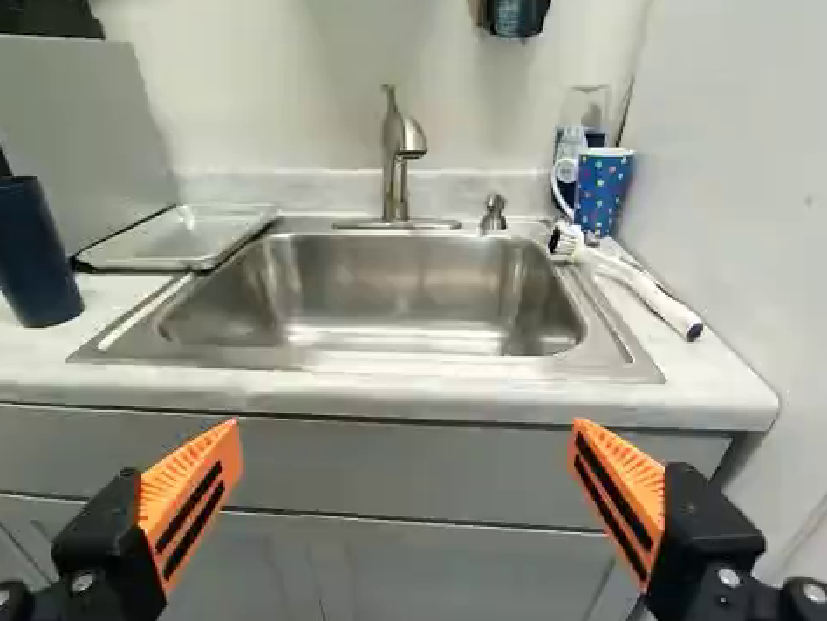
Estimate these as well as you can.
After releasing the dark blue cup at 4,215, which way in the camera image should the wrist move to get to the spotted blue cup at 604,175, right or left?
right
An arm moving in from the image's left side grabs the first object it reaches horizontally. Which is it, the spotted blue cup at 604,175 or the dark blue cup at 4,215?
the dark blue cup
